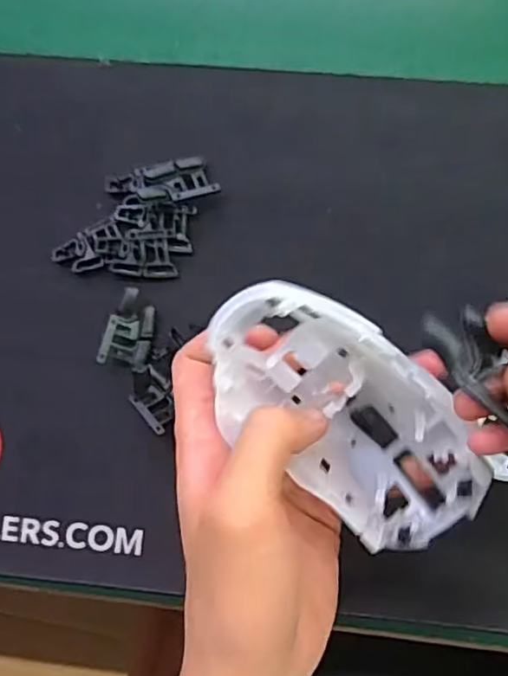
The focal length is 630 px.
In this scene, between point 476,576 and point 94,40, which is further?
point 94,40

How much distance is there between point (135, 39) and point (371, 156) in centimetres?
16.9

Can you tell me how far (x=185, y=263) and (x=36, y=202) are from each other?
0.314 ft

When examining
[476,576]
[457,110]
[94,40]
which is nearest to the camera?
[476,576]

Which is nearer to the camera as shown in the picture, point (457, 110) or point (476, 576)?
point (476, 576)

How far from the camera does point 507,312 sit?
185mm

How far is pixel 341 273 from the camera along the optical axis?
1.165 feet

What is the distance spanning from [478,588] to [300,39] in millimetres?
336

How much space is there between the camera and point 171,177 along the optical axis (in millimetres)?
365

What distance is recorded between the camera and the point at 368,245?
0.36 metres

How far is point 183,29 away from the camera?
1.360 feet

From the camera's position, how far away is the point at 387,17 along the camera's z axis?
0.39m

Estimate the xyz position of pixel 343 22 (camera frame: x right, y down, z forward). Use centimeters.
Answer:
(5.7, -18.9, 39.5)

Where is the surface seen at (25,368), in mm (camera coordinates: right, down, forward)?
(-131, 20, 385)

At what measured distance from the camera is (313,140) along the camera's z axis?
0.37 meters

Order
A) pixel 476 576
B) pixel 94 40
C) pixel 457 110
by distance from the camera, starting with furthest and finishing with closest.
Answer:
pixel 94 40 → pixel 457 110 → pixel 476 576

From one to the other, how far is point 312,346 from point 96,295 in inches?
7.60

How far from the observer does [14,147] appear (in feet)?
1.31

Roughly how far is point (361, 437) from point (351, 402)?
0.050 feet

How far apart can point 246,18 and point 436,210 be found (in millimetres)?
172

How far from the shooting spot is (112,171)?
379mm

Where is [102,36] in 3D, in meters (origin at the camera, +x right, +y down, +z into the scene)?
(-0.090, -0.183, 0.417)
